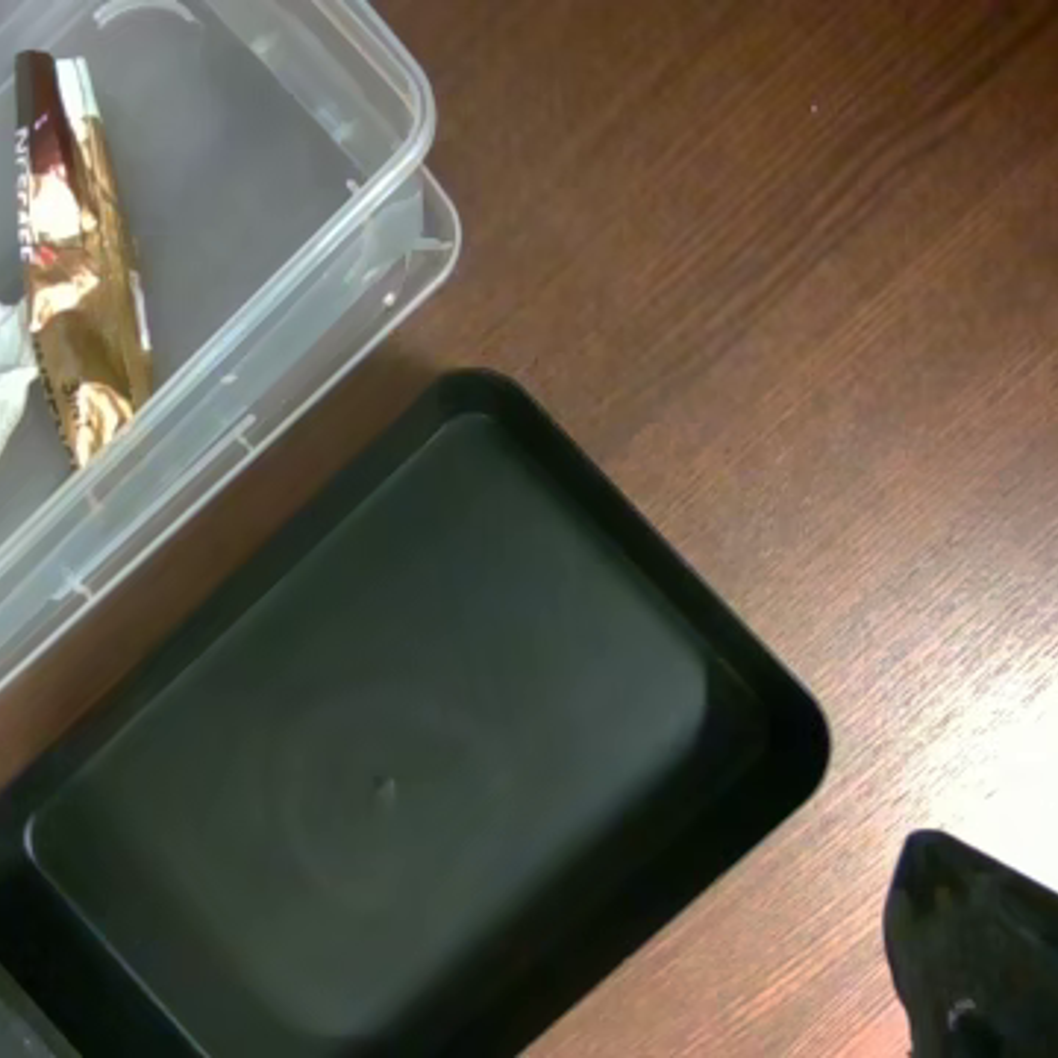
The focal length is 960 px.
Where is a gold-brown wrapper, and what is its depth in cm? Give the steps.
Location: (86, 321)
Opposite edges: (23, 264), (131, 247)
Span in the image = sqrt((131 - 23)^2 + (264 - 247)^2) = 109 px
True span ≈ 3.9 cm
Depth = focal length * true span / span in the image = 960 * 3.9 / 109 = 34.3 cm
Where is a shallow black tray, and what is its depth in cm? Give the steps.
Location: (456, 745)
Opposite edges: (201, 612), (569, 1004)
Span in the image = sqrt((569 - 201)^2 + (1004 - 612)^2) = 538 px
True span ≈ 20.2 cm
Depth = focal length * true span / span in the image = 960 * 20.2 / 538 = 36.0 cm
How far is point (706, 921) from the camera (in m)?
0.351
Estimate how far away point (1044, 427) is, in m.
0.346
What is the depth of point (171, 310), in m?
0.376
